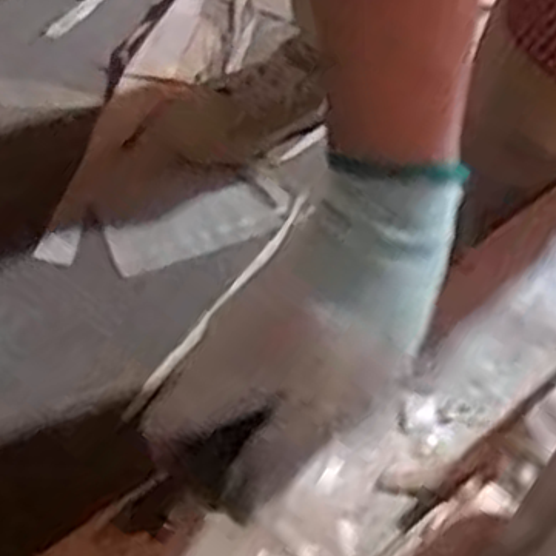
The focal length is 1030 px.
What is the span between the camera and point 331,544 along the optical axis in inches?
18.19

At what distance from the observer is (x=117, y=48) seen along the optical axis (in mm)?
1169

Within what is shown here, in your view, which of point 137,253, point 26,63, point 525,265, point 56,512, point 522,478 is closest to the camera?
point 522,478

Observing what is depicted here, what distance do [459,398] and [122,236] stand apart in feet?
1.88

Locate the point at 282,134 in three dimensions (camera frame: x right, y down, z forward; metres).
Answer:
(0.005, -0.156, 1.107)

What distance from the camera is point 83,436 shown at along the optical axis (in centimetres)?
93.2

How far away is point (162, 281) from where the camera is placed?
3.288 ft

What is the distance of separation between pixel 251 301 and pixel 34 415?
0.58m

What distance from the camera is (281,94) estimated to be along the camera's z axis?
106.6cm

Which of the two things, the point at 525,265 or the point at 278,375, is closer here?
the point at 278,375

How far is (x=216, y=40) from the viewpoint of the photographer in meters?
1.16

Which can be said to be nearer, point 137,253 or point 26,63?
point 137,253

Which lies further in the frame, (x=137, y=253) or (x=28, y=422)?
(x=137, y=253)

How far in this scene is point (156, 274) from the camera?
100.6 cm

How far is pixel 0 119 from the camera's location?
107.4 cm

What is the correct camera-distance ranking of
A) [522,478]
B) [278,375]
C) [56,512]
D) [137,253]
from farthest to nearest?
1. [137,253]
2. [56,512]
3. [522,478]
4. [278,375]

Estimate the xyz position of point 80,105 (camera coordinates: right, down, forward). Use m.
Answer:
(-0.219, -0.191, 1.120)

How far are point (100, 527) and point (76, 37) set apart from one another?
2.739ft

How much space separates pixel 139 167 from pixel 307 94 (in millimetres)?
194

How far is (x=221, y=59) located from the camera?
1161mm

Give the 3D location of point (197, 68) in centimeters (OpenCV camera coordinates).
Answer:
(-9.1, -23.8, 114.8)

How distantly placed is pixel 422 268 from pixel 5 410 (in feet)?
2.09

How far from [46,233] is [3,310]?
0.10m
